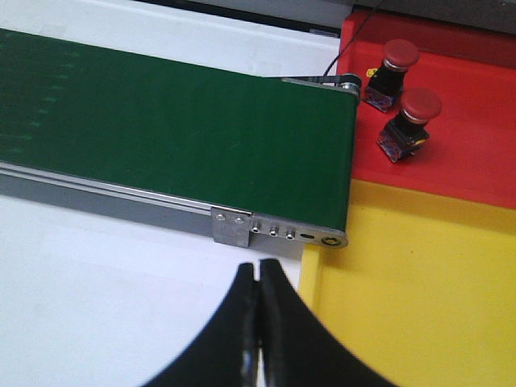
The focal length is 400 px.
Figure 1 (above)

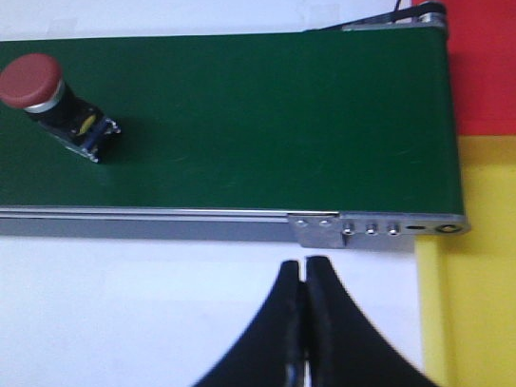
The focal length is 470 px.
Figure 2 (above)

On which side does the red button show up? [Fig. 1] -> right
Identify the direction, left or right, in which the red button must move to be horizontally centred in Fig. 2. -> right
